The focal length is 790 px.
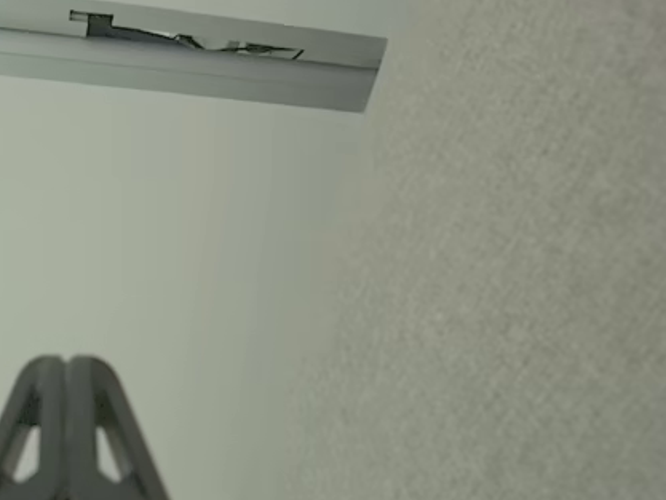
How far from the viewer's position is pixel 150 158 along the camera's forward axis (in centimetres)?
70.8

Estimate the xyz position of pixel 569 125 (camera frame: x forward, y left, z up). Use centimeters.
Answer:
(24.6, -6.1, 3.3)

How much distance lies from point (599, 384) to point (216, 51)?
1.760 ft

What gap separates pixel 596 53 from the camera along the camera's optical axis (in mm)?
241

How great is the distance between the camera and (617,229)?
0.221m

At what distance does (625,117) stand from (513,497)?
0.339ft

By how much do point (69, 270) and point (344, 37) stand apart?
0.323 metres

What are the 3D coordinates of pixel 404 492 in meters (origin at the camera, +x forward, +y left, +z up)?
(0.294, -0.025, -0.087)

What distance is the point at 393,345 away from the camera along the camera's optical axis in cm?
32.3

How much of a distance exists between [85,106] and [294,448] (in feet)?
1.286

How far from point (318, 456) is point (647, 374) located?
0.671ft

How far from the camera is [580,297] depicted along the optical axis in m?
0.229

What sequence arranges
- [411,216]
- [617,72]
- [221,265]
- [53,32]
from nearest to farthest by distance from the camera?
[617,72], [411,216], [53,32], [221,265]

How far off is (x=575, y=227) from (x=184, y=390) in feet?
2.205

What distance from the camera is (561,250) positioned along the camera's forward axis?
240mm

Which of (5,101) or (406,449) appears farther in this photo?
(5,101)

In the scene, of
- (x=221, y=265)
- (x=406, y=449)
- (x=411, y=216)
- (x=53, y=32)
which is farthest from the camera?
(x=221, y=265)

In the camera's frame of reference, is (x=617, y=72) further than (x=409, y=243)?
No

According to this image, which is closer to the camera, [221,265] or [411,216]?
[411,216]

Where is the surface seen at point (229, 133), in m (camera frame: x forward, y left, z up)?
(0.716, 0.091, 0.104)

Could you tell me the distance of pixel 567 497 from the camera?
219mm

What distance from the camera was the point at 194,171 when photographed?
72.4cm

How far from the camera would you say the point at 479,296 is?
27.2cm
